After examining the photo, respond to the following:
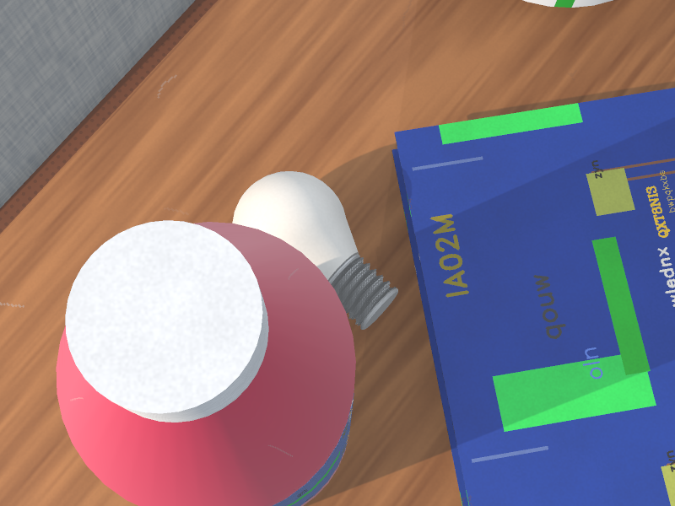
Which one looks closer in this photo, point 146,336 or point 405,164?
point 146,336

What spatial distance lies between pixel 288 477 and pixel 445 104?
0.582ft

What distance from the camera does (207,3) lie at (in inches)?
41.24

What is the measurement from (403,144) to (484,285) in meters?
0.05

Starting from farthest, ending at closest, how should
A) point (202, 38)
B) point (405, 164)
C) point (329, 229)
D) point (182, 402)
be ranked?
point (202, 38)
point (405, 164)
point (329, 229)
point (182, 402)

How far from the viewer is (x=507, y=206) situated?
29.8 centimetres

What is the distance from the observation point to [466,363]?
11.21 inches

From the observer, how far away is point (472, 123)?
30.6 cm

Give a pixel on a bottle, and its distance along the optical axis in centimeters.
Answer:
(196,355), 14.3 centimeters

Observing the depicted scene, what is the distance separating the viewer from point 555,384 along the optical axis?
0.28 meters

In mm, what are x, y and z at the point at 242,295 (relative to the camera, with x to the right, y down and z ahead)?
(-15, 7, 146)

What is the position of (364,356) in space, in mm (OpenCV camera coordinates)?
(8, 33, 301)

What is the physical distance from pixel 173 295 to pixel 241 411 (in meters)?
0.03

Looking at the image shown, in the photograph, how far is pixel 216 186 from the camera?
317mm

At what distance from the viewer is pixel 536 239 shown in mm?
295

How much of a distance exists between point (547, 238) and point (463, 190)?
30mm

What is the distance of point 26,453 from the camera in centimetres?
29.3

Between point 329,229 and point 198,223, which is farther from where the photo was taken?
point 329,229
